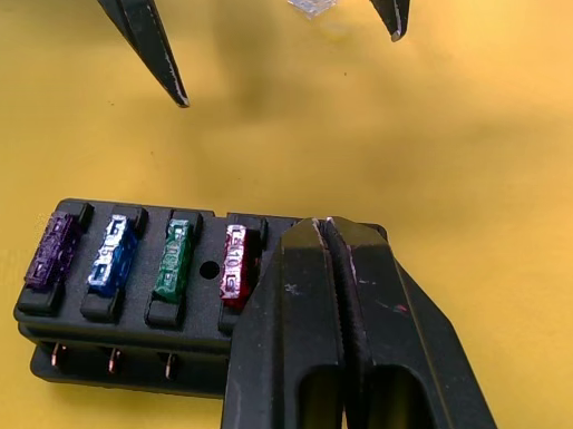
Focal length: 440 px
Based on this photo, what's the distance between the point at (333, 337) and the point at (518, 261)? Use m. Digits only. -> 0.100
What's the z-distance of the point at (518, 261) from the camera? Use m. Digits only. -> 0.136
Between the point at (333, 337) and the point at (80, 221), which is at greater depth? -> point at (80, 221)
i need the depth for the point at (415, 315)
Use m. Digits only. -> 0.066
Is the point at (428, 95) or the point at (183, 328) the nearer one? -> point at (183, 328)
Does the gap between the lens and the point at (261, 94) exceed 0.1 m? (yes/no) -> Yes
